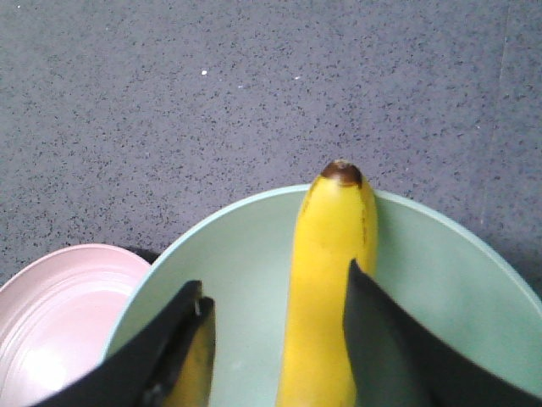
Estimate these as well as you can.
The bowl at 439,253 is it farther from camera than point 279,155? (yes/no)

no

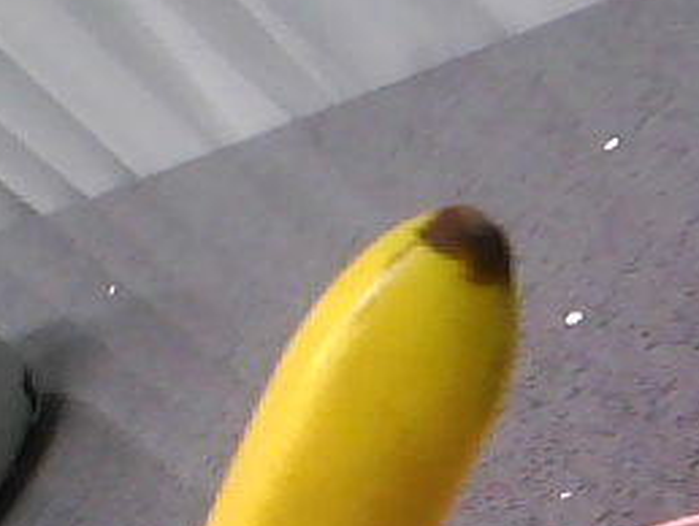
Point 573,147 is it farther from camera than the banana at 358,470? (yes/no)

yes

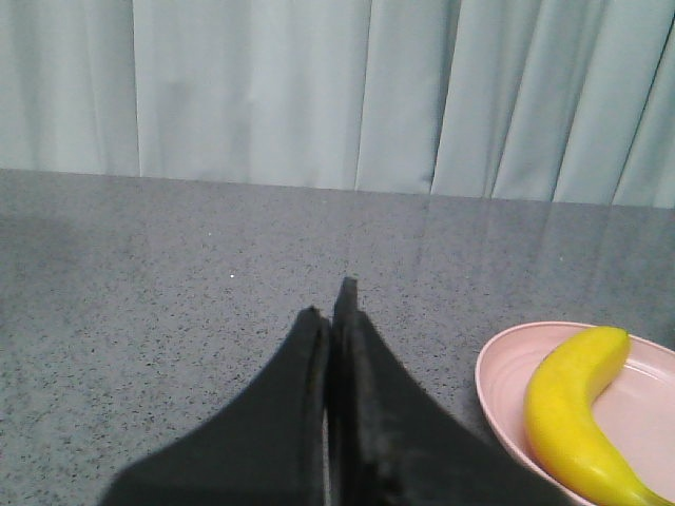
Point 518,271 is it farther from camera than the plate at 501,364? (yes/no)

yes

